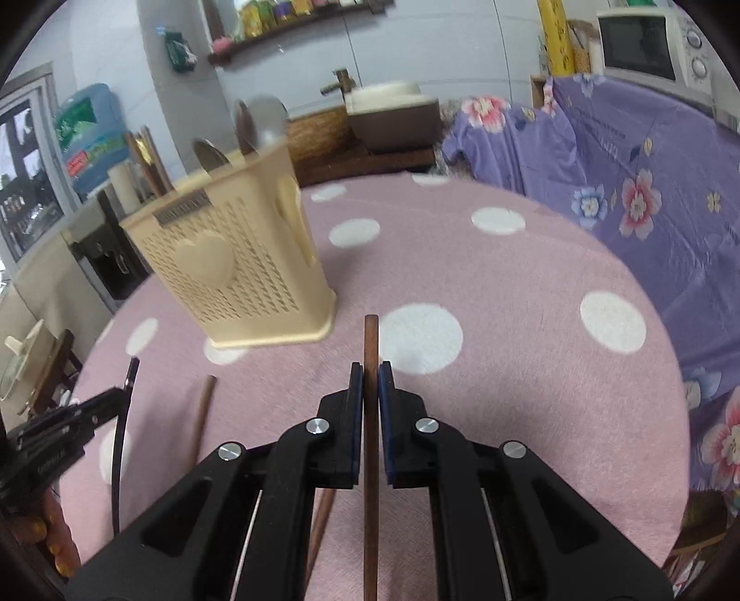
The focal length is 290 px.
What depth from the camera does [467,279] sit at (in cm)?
25.2

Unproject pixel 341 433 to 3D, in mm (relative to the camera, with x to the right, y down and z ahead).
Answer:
(-8, 39, 75)

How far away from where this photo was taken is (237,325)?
23.4 cm

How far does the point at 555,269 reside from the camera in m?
0.234

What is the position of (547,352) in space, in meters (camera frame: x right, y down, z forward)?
(0.130, 0.040, 0.176)

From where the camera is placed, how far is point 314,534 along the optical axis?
0.120 metres

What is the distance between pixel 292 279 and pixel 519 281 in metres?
0.196

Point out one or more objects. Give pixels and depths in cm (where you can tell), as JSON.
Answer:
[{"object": "brown wooden chopstick", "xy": [371, 337], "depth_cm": 14.1}, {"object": "purple floral cloth", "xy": [625, 185]}, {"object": "cream perforated utensil basket", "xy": [241, 272], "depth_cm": 19.1}]

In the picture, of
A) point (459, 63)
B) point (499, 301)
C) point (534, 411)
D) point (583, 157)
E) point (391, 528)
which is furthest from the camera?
point (459, 63)

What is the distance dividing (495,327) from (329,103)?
1.113m

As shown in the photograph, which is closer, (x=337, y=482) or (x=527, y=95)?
(x=337, y=482)

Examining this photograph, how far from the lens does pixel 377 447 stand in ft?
0.360

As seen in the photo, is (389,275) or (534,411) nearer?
(534,411)

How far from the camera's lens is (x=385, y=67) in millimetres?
817

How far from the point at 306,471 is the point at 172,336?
326mm

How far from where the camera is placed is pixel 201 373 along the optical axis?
23.5 cm

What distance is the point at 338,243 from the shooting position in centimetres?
35.2

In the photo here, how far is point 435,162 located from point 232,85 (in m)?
0.974
